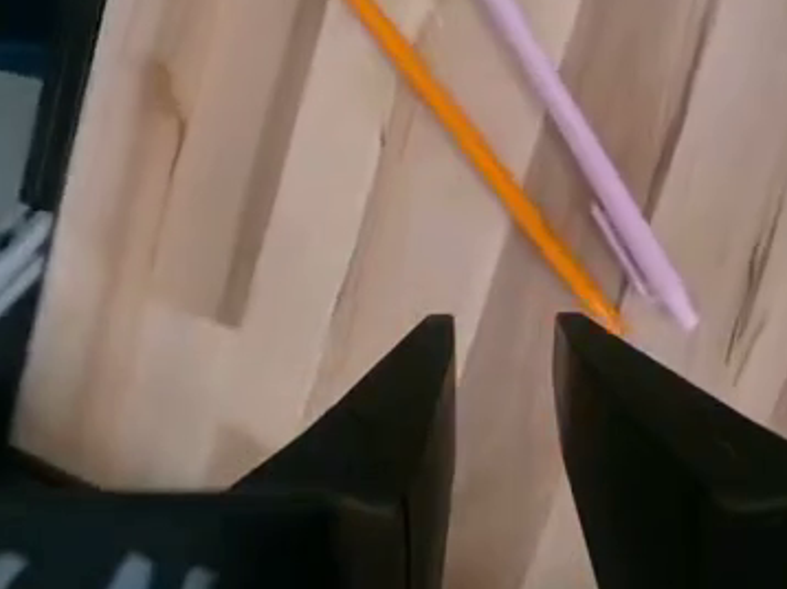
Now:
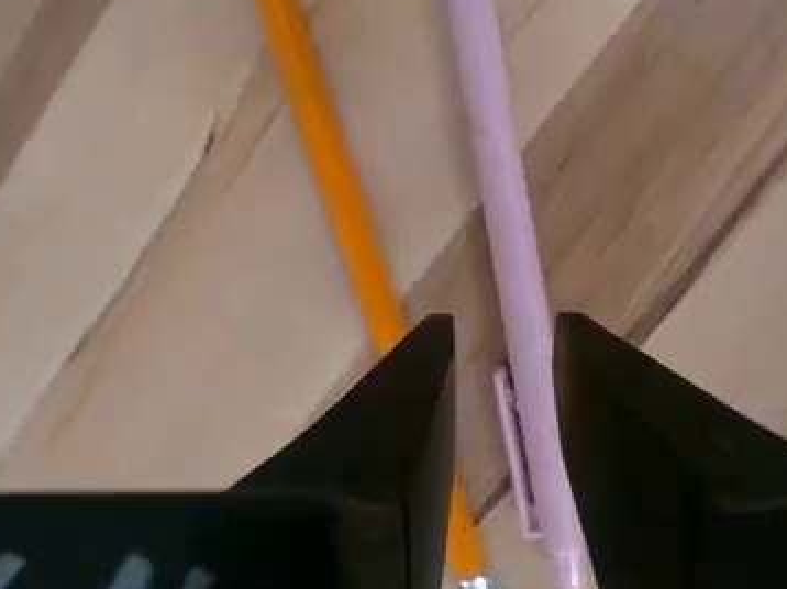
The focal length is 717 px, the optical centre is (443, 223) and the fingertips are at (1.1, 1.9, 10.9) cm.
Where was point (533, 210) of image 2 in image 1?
[576, 102]
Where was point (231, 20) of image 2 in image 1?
[374, 67]
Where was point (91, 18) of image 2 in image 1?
[298, 97]
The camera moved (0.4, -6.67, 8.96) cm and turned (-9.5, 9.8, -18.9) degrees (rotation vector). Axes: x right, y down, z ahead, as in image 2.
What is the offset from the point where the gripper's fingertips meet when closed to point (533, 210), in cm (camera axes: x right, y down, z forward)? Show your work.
Match in image 1: (576, 102)
Lens distortion: small
With the camera's turn undone = (576, 102) rotated by (9.5, -9.8, 18.9) degrees = (508, 12)
Shift in y = 12 - 210 = -198 px
Pixels from centre = 12 - 223 = -211 px
Depth = (focal length · move down - pixels from centre · move ahead) / shift = (717 · (-6.67) - (-211) · 8.96) / (-198) = (-4782.39 - (-1890.56)) / (-198) = -2891.83 / (-198) = 14.6 cm
Right of the camera = (x - centre x) · depth / focal length = (533 - 443) · 14.6 / 717 = 1.8 cm
Down from the camera = (y - centre y) · depth / focal length = (210 - 223) · 14.6 / 717 = -0.3 cm
From the fingertips = (right, down, depth) - fingertips = (1.8, -0.3, 14.6) - (1.1, 1.9, 10.9) = (0.7, -2.2, 3.7) cm
Between the fingers? no
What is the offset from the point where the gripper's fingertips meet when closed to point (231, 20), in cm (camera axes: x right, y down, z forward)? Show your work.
Match in image 1: (374, 67)
Lens distortion: small
With the camera's turn undone = (374, 67) rotated by (9.5, -9.8, 18.9) degrees = (322, -104)
Shift in y = -104 - 20 = -124 px
Pixels from centre = -104 - 223 = -327 px
Depth = (focal length · move down - pixels from centre · move ahead) / shift = (717 · (-6.67) - (-327) · 8.96) / (-124) = (-4782.39 - (-2929.92)) / (-124) = -1852.47 / (-124) = 14.9 cm
Right of the camera = (x - centre x) · depth / focal length = (231 - 443) · 14.9 / 717 = -4.4 cm
Down from the camera = (y - centre y) · depth / focal length = (20 - 223) · 14.9 / 717 = -4.2 cm
From the fingertips = (right, down, depth) - fingertips = (-4.4, -4.2, 14.9) - (1.1, 1.9, 10.9) = (-5.5, -6.1, 4.0) cm
Between the fingers? no
